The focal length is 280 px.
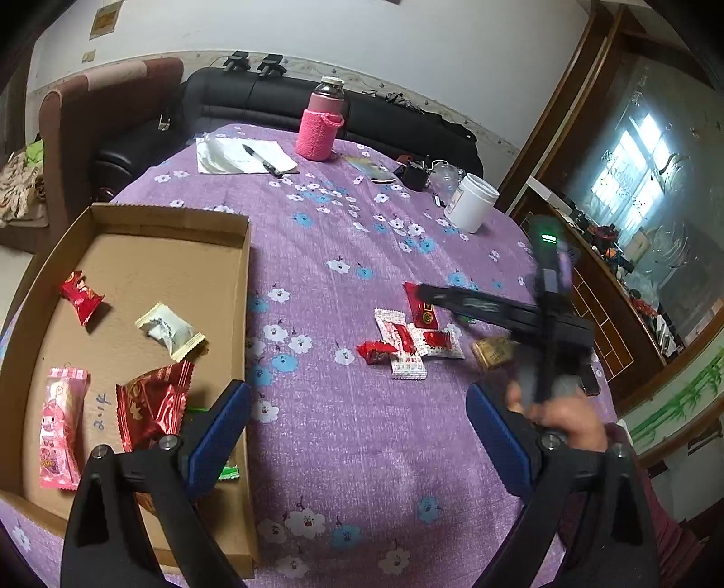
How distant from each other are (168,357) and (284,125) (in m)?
1.42

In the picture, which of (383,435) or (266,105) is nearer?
(383,435)

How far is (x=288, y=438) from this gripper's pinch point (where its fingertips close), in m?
0.09

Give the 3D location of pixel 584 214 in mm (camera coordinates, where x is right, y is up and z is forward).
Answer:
(1223, 487, 1085)

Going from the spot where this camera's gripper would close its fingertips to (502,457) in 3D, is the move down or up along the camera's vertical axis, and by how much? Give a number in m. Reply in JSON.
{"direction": "down", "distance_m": 0.017}

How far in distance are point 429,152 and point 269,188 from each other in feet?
4.36

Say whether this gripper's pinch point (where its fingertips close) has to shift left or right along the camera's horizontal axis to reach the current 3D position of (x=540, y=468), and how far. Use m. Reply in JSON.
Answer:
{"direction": "right", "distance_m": 0.053}

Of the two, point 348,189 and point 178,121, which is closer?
point 348,189

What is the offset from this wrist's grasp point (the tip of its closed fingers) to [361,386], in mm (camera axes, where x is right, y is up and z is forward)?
(2, -36, 102)

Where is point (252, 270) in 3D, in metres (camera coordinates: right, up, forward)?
(-0.111, 0.035, 0.273)

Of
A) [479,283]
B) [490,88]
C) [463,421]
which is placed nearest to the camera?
[463,421]

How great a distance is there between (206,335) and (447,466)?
23.2cm

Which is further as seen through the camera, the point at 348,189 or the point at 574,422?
the point at 348,189

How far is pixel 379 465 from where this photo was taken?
0.617ft

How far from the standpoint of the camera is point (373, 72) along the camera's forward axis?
1.21 meters

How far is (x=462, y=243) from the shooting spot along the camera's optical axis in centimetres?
49.6

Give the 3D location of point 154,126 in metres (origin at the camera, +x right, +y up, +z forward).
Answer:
(-1.071, 0.930, 0.927)

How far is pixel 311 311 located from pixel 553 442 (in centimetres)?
23.3

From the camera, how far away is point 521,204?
1357 millimetres

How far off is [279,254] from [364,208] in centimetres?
20.6

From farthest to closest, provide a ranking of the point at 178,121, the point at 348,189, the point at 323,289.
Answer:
1. the point at 178,121
2. the point at 348,189
3. the point at 323,289

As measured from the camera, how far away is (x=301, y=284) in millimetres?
286

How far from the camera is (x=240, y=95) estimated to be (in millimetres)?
1043

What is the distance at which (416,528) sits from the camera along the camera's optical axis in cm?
15.8

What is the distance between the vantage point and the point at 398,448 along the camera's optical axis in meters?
0.20

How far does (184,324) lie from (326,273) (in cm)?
16.7

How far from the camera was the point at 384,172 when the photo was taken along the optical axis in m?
0.59
